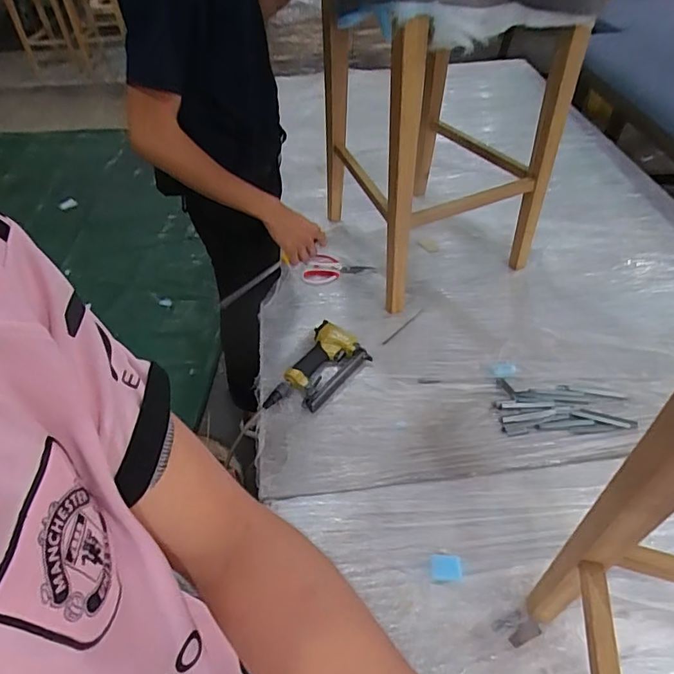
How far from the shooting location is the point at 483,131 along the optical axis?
191.6 cm

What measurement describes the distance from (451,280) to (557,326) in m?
0.268

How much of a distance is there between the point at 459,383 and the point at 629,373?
330 mm

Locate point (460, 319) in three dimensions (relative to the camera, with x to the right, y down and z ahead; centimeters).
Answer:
(27.6, -3.9, 112.7)

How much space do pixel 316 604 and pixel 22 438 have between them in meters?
0.179

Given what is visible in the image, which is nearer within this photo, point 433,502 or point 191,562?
point 191,562

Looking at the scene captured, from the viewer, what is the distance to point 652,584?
0.730 metres

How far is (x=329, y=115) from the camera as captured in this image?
1141mm

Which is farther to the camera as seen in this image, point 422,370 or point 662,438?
point 422,370

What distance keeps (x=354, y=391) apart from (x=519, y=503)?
35.9cm

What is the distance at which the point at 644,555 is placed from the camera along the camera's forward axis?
1.799ft

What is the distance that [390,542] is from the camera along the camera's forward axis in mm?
804

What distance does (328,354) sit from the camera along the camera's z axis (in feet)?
3.457

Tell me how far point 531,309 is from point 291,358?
55.3 centimetres

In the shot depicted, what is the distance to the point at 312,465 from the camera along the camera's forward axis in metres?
0.906

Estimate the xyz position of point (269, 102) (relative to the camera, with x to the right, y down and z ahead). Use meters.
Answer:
(-0.135, -0.470, 1.014)

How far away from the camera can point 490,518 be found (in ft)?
2.705

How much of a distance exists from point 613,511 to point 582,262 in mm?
949

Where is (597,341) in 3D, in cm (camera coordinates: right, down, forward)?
(55.2, 1.0, 107.2)

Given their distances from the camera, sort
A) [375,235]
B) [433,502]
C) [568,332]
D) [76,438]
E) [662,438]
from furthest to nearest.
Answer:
[375,235]
[568,332]
[433,502]
[662,438]
[76,438]

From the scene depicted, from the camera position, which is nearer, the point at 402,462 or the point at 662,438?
the point at 662,438

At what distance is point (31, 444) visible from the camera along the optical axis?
206mm

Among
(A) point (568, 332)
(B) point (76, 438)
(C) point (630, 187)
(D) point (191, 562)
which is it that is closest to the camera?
(B) point (76, 438)
